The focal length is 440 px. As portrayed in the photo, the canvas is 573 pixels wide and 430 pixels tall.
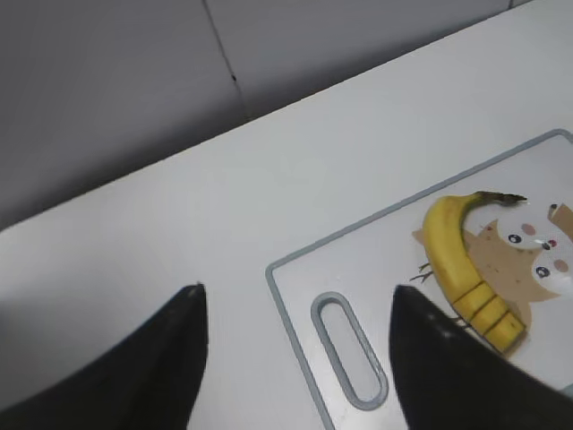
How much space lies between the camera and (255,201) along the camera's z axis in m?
0.538

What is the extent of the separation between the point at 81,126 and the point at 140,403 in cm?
54.7

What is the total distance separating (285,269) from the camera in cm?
47.3

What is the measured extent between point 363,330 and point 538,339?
5.85 inches

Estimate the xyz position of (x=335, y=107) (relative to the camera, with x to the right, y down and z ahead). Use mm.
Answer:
(62, -126, 589)

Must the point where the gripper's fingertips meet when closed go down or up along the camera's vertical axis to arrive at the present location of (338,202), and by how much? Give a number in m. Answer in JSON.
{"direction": "up", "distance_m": 0.030}

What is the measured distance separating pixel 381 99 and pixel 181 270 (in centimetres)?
33.1

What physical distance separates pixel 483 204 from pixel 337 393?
23.9 centimetres

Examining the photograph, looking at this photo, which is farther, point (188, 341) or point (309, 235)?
point (309, 235)

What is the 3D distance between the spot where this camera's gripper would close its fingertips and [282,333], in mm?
337

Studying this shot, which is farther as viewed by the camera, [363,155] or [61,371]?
[363,155]

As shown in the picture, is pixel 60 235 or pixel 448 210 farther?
pixel 60 235

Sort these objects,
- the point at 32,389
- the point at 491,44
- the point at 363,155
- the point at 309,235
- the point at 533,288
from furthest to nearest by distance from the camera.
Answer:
the point at 491,44 → the point at 363,155 → the point at 309,235 → the point at 533,288 → the point at 32,389

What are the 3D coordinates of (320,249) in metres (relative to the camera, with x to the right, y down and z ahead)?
(0.034, 0.052, 0.475)

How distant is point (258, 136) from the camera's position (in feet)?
1.948

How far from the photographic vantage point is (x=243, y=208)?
1.758 ft

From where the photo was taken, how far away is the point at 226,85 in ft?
1.947

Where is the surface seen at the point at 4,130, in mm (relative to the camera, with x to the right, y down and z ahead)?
(-342, -85, 533)

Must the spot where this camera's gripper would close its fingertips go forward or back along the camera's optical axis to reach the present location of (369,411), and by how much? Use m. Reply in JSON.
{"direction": "forward", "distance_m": 0.264}

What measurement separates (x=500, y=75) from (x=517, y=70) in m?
0.021

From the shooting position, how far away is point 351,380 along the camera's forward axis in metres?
0.401

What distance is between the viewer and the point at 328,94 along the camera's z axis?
605 mm

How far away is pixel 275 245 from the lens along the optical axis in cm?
49.8

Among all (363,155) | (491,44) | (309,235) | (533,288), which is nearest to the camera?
(533,288)

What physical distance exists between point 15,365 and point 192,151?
326 millimetres

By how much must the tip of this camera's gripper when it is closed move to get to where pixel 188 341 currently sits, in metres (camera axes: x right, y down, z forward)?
(-0.027, 0.002, -0.010)

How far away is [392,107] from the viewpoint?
564mm
